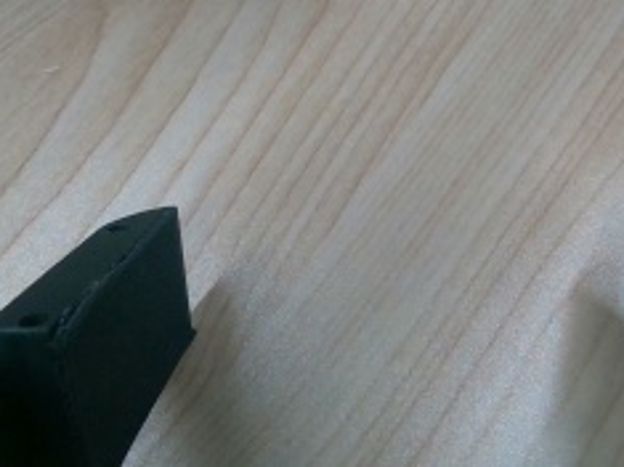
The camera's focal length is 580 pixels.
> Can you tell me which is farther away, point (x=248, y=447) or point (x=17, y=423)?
point (x=248, y=447)
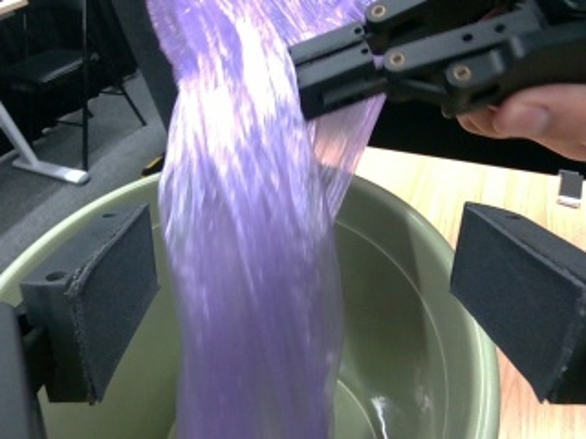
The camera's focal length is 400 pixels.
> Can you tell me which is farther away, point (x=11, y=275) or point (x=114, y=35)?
point (x=114, y=35)
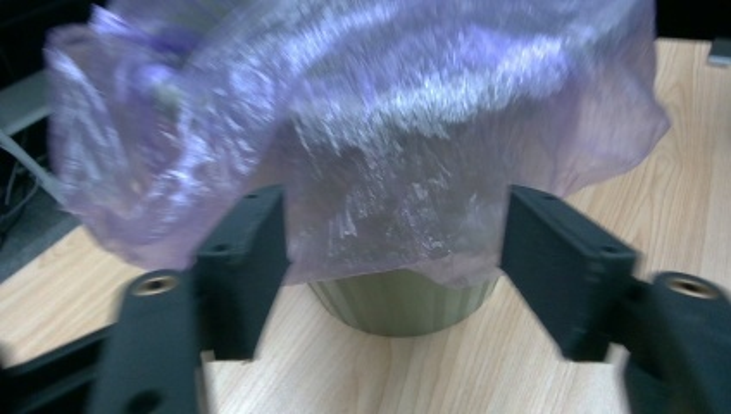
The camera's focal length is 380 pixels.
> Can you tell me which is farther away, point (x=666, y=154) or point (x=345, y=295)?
point (x=666, y=154)
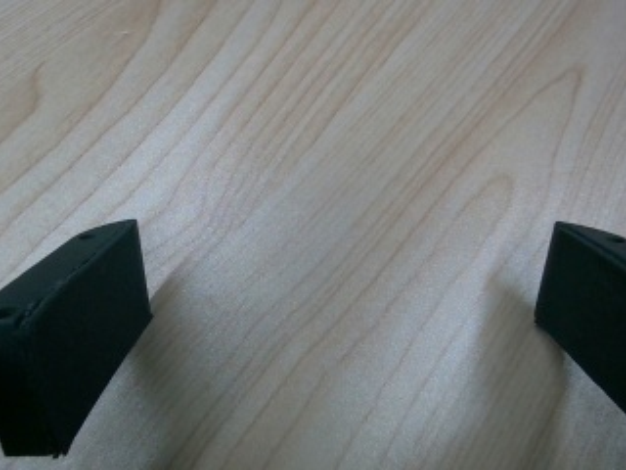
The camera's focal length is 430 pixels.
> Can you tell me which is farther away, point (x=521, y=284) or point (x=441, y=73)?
point (x=441, y=73)
